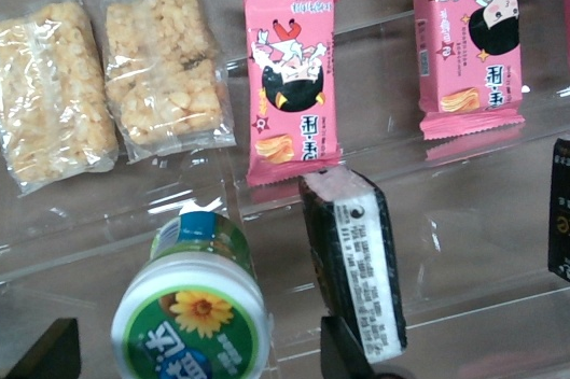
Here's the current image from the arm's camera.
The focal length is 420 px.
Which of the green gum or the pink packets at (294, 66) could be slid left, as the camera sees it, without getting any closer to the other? The green gum.
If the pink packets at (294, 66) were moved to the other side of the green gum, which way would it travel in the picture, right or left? Left.
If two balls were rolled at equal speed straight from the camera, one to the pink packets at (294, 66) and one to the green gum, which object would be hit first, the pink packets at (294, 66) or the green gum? The green gum.
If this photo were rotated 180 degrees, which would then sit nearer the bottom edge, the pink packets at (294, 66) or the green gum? The pink packets.
